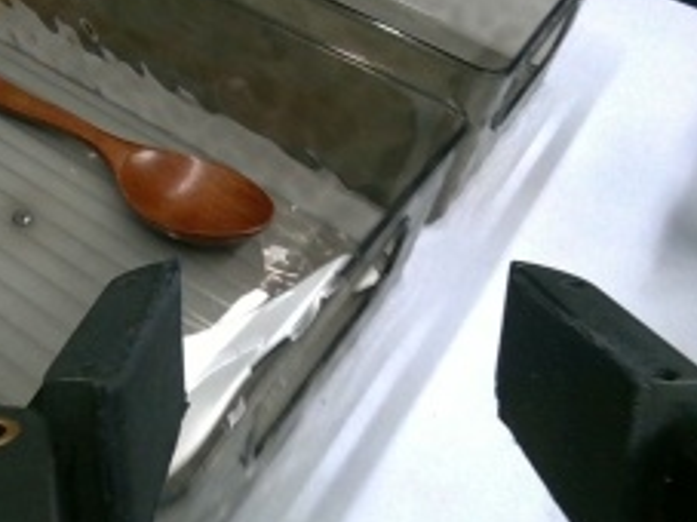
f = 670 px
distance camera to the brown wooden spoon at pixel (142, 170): 26 cm
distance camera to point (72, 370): 7 cm
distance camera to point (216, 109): 27 cm
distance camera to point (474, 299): 27 cm
